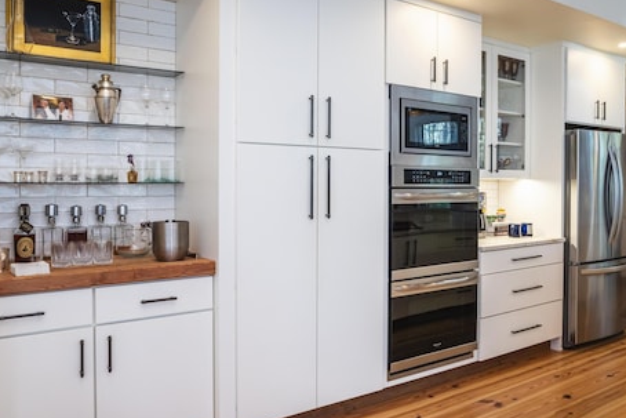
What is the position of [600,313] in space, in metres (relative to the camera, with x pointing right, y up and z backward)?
(2.28, -0.83, -4.31)

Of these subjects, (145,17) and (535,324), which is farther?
(535,324)

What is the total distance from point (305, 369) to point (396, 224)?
0.96 m

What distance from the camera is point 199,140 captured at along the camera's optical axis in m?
2.81

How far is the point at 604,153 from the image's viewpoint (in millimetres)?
4287

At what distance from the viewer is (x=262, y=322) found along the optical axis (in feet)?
9.01

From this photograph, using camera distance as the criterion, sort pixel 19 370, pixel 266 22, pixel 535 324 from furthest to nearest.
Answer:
pixel 535 324 > pixel 266 22 > pixel 19 370

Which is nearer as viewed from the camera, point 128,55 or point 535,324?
point 128,55

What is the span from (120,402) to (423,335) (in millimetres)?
1750

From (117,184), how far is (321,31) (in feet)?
4.32

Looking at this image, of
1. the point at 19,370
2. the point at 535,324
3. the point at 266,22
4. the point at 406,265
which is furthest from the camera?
the point at 535,324

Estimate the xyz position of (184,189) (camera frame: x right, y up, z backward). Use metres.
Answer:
(-0.68, 0.10, -3.01)

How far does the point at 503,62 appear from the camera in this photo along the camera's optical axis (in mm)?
4245

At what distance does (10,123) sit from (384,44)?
1939 mm

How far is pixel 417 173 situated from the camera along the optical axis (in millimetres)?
3301

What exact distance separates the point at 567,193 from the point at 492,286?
3.53 feet

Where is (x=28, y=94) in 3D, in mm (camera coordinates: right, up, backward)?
(-1337, 538, -2725)

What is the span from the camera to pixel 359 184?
120 inches

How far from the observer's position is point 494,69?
13.6 ft

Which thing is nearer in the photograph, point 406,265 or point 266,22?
point 266,22

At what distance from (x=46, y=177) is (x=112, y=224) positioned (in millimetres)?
394

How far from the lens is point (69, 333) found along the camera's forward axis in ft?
7.70

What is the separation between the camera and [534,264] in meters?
3.98
